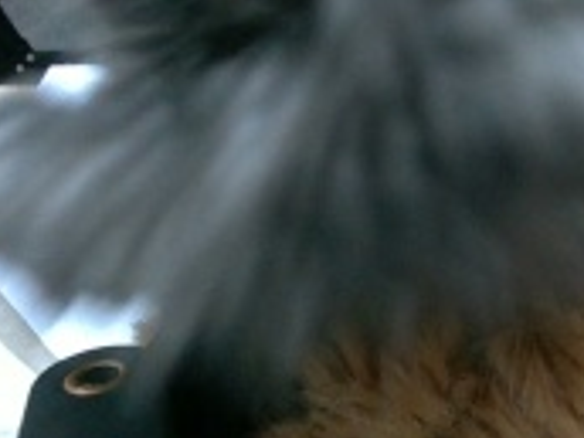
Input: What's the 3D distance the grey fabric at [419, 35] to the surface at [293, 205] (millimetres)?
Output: roughly 17 mm
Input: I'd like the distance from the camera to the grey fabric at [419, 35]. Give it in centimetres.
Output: roughly 5.6 cm
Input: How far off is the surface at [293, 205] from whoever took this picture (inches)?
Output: roughly 2.4 in
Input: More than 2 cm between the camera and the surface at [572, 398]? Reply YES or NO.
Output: YES
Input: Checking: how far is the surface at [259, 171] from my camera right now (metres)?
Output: roughly 0.060 m
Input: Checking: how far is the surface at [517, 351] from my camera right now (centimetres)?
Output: roughly 6.1 cm
